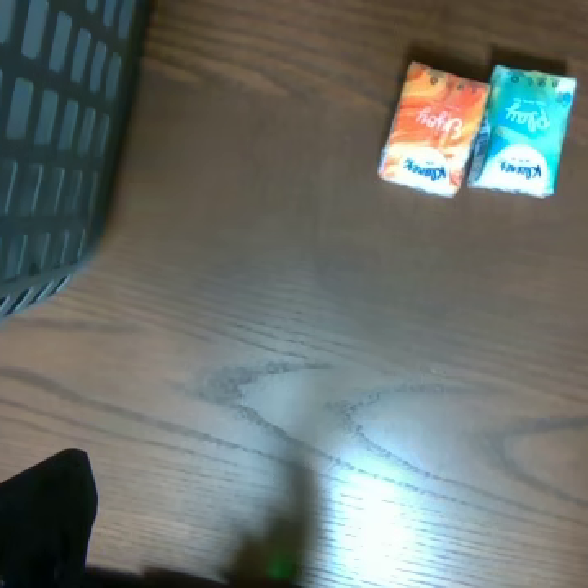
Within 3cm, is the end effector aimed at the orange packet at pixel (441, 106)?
Nope.
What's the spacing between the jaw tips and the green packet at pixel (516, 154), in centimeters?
28.6cm.
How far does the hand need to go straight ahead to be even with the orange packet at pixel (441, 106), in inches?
11.1in.
